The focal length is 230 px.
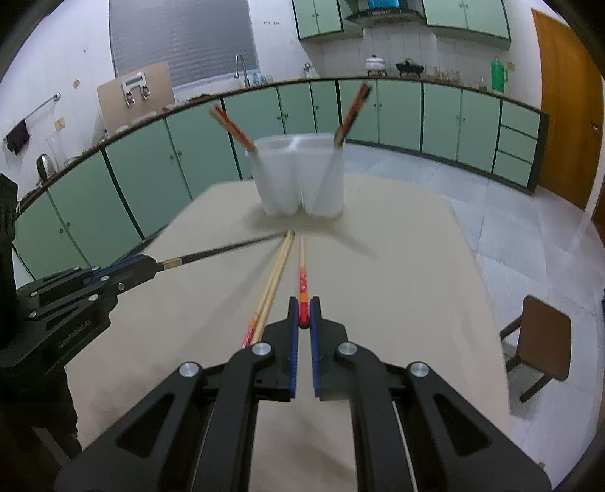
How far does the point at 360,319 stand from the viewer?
0.753ft

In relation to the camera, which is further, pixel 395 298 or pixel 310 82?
pixel 310 82

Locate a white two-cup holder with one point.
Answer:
(299, 178)

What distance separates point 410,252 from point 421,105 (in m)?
2.031

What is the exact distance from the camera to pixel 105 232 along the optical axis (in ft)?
3.488

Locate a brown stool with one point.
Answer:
(537, 341)

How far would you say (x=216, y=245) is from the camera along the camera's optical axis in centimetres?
36.1

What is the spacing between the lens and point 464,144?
4.960ft

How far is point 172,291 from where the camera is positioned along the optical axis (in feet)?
0.962

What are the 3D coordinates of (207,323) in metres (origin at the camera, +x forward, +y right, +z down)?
(0.248, -0.113, 0.089)

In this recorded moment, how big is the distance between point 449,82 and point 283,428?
2.273m

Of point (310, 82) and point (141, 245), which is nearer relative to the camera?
point (141, 245)

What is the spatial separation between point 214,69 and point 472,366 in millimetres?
2451

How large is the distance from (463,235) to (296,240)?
0.870ft

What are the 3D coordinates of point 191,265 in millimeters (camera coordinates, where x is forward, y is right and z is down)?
(331, -174, 27)

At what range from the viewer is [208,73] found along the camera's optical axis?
5.026ft

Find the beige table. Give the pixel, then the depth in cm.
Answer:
(397, 288), 25.3 cm

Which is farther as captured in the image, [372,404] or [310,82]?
[310,82]

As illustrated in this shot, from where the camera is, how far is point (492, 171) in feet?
4.711

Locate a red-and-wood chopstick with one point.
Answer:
(301, 273)

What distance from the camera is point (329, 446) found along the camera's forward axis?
5.35 inches
